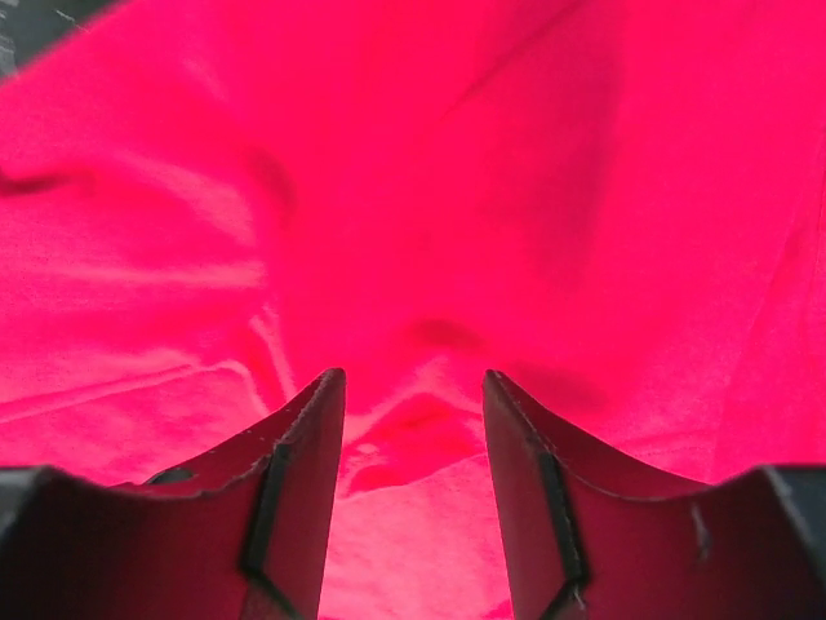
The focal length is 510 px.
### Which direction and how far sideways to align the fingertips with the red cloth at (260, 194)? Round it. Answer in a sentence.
The side-to-side move that centers the gripper on the red cloth at (260, 194) is 0.05 m to the left.

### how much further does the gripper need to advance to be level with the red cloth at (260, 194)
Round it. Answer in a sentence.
Projected onto the approach axis, the distance from the fingertips to the red cloth at (260, 194) comes to 0.05 m.

